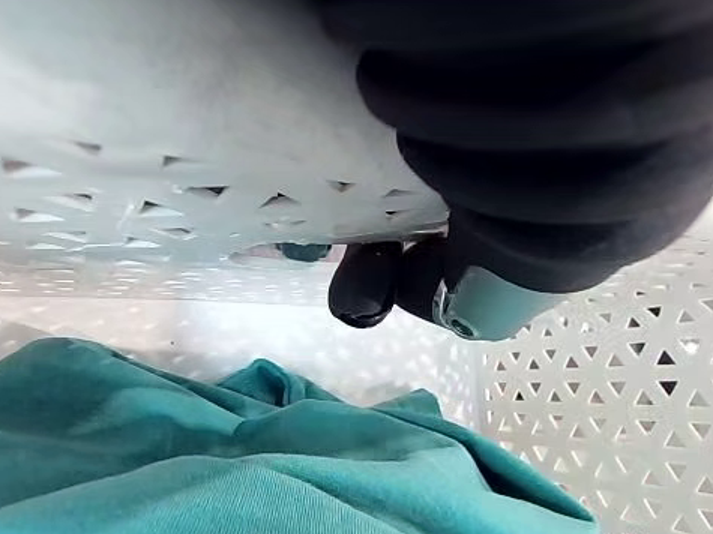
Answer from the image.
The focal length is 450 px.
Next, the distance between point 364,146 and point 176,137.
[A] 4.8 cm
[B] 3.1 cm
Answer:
B
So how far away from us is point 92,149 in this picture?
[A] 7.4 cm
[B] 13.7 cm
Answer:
A
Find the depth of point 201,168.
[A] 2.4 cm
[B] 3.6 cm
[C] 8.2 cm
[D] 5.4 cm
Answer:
C
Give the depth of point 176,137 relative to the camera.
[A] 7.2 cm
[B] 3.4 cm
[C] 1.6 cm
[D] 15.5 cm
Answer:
A
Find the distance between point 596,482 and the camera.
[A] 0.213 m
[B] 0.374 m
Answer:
A
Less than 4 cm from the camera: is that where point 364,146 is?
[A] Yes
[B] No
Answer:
B
